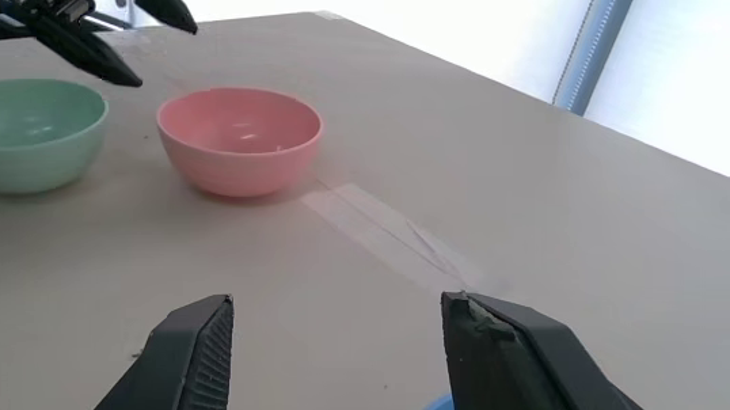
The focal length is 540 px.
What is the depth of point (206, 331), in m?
0.079
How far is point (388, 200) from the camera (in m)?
0.446
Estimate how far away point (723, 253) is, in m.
0.438
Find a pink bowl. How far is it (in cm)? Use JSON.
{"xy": [240, 143], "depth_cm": 47.5}
